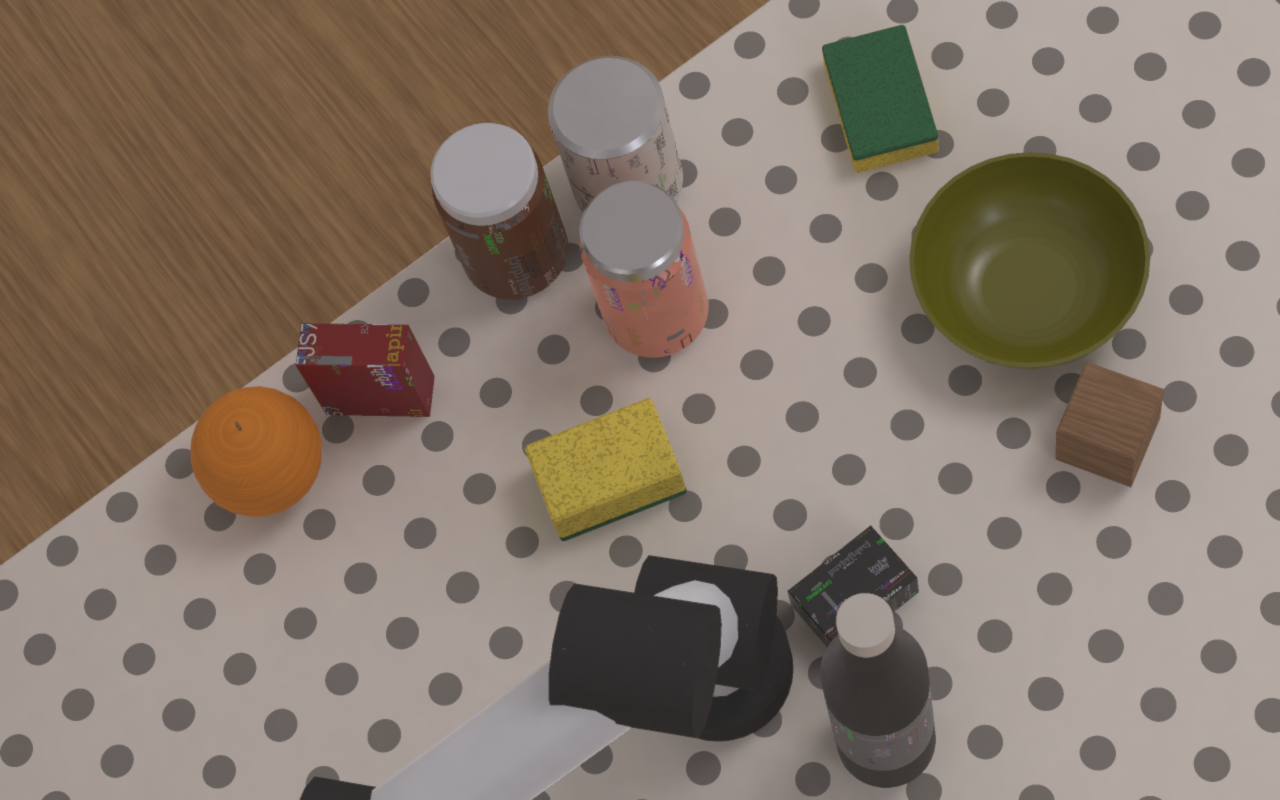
(1) From this vantage point, how far off is the spot at pixel (1105, 160)? Use a full sentence.
Solution: The image puts the spot at pixel (1105, 160) at a depth of 5.8 feet.
(2) Range to the sponge located at (880, 98)? Use a full sentence.
Solution: The distance between the lens and the sponge located at (880, 98) is 5.8 feet.
(3) What's the depth to the spot at pixel (848, 101)? Use a full sentence.
Solution: The spot at pixel (848, 101) has a depth from the camera of 5.8 feet.
(4) Depth to the can located at (613, 128), please. Use a full sentence.
Solution: From the lens, the can located at (613, 128) is about 5.5 feet away.
(5) Quick one: depth of the jar located at (499, 211)? Use a full sentence.
Solution: Relative to the camera, the jar located at (499, 211) sits at a depth of 5.4 feet.
(6) Has the bowl located at (1029, 260) got more than 3 feet of space between it and the camera?
Solution: Yes.
(7) At what distance from the camera does the spot at pixel (743, 5) appear? Use a full sentence.
Solution: In camera coordinates, the spot at pixel (743, 5) has a depth of 9.4 feet.
(8) Say which is nearer to the lens: the spot at pixel (1033, 159) or the spot at pixel (417, 227). Use a full sentence.
Solution: The spot at pixel (1033, 159) and the spot at pixel (417, 227) differ in depth, and the closer of them is the spot at pixel (1033, 159).
